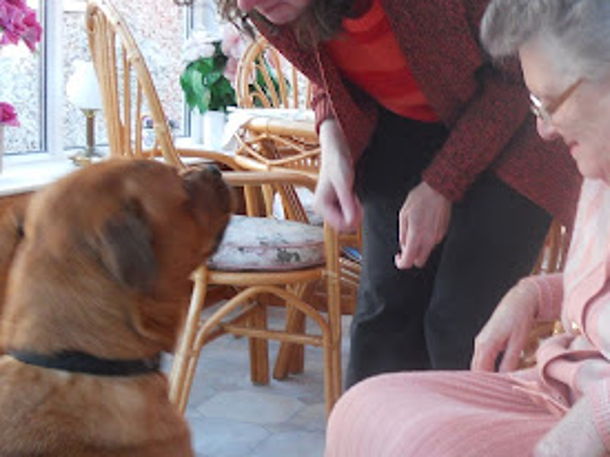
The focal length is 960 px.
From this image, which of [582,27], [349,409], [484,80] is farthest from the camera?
[484,80]

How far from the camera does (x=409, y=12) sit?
58.9 inches

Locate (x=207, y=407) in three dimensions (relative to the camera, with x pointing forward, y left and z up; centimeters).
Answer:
(305, 30, -56)

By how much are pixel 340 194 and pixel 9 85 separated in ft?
7.41

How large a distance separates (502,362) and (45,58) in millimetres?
2834

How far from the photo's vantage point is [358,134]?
1735 mm

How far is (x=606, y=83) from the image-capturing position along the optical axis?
1.06m

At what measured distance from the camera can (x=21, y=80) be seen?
3733 millimetres

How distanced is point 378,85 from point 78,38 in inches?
104

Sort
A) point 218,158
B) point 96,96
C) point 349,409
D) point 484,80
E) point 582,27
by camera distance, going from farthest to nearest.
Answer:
point 96,96 > point 218,158 > point 484,80 > point 349,409 > point 582,27

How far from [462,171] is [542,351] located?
382 mm

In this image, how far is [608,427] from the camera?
91cm

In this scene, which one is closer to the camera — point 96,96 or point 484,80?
point 484,80

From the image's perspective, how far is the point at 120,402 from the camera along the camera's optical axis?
1.29 m

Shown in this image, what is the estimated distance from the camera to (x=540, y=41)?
1076 millimetres

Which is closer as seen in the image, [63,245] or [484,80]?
[63,245]

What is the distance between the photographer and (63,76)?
3921 millimetres

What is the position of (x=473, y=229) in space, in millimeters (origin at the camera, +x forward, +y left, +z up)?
(1620, -287, -2)

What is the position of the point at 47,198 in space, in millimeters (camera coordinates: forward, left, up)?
(1324, 337, 38)

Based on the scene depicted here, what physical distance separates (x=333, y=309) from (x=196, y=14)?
2741 mm

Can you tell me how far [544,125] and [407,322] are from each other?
0.74 metres

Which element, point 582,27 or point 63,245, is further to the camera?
point 63,245

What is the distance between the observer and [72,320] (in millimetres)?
1265
